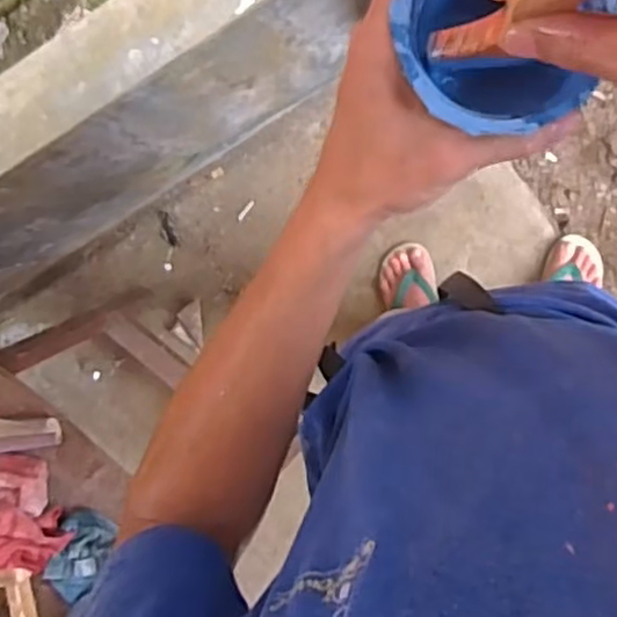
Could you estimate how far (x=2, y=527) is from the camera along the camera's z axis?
0.959 metres

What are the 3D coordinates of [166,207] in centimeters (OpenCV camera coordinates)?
(-27.6, -20.3, 147.4)

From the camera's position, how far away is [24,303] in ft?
5.077

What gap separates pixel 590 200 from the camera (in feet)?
4.629

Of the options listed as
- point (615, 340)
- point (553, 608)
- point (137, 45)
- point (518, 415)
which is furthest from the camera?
point (137, 45)

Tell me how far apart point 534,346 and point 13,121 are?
0.753 meters

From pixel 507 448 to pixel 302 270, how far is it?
13.1 centimetres

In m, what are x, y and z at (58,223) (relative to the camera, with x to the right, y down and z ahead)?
(-0.425, -0.150, 1.292)

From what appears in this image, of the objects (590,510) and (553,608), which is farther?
(590,510)

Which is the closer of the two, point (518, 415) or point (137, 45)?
point (518, 415)

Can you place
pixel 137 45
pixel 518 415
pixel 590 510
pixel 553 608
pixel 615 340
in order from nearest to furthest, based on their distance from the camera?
pixel 553 608 < pixel 590 510 < pixel 518 415 < pixel 615 340 < pixel 137 45

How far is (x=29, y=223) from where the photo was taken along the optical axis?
1.202 metres

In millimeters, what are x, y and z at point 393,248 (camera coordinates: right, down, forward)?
(161, -117, 1420)

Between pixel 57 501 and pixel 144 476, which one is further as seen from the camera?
pixel 57 501

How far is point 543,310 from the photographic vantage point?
583 millimetres

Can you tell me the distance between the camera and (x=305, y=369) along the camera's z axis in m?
0.421

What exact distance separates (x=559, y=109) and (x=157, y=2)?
0.715m

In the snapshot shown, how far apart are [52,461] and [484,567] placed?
0.796m

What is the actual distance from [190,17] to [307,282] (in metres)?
0.637

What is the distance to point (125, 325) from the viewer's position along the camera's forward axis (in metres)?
1.337

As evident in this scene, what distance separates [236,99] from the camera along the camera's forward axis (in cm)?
121.4

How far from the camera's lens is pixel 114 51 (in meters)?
0.919

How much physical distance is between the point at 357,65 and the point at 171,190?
3.841 ft
